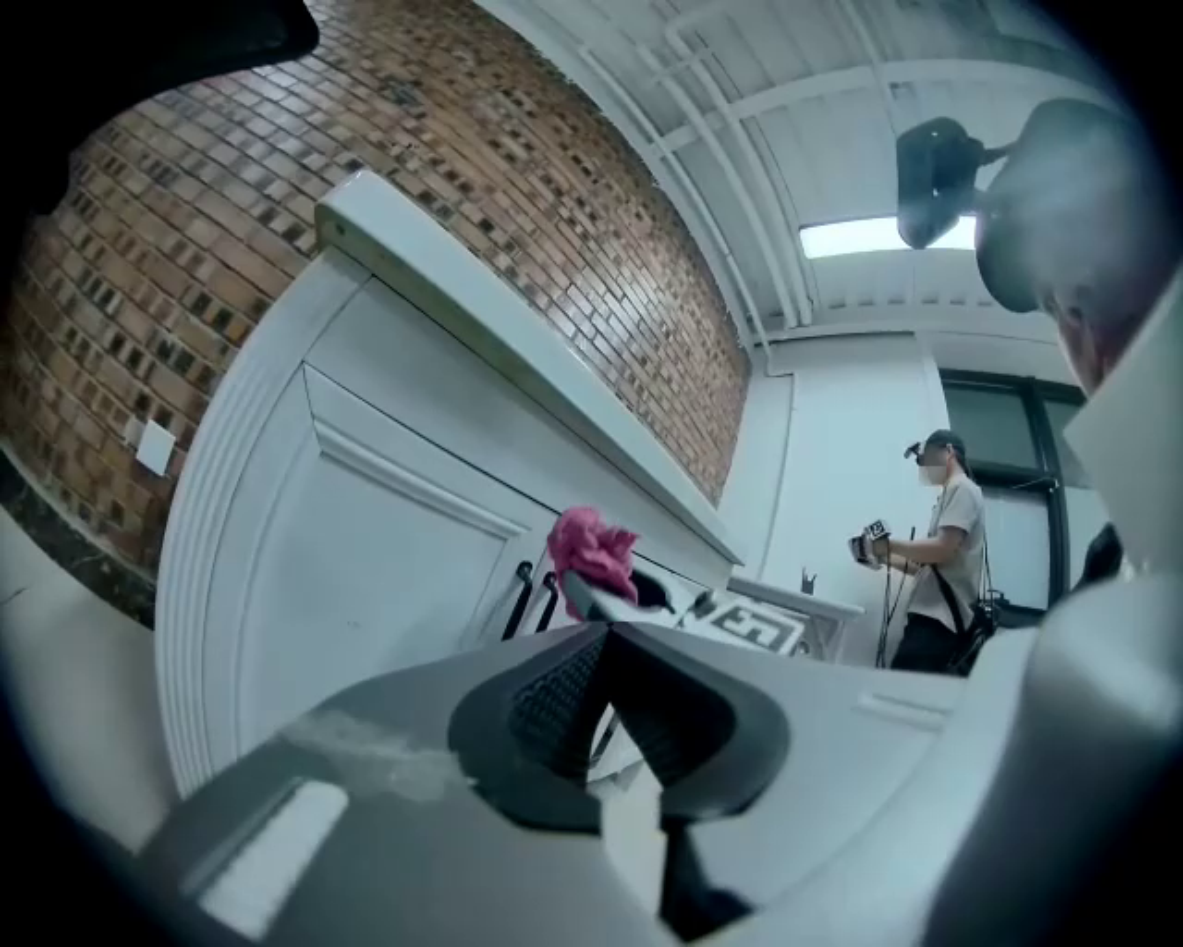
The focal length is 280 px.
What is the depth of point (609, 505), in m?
0.374
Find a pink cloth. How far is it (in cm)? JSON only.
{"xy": [588, 548], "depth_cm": 22.9}
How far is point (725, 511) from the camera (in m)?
1.737
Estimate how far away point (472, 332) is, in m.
0.207
